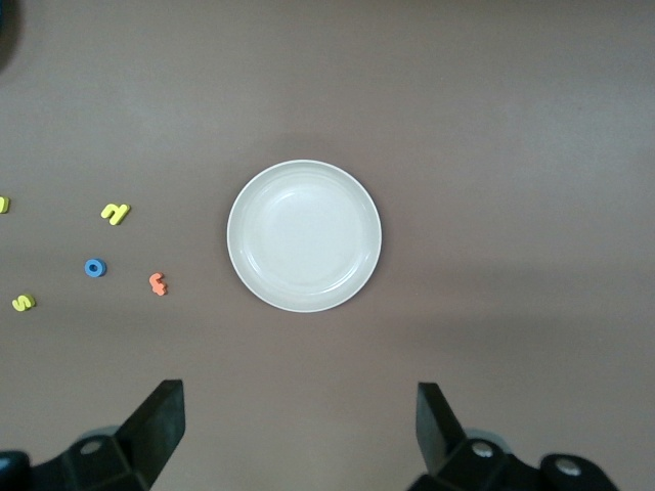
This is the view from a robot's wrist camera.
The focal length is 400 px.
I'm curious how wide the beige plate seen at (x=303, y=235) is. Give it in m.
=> That'd be about 0.200 metres.
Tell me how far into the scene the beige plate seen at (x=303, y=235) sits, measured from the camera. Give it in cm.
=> It's about 52.9 centimetres away.
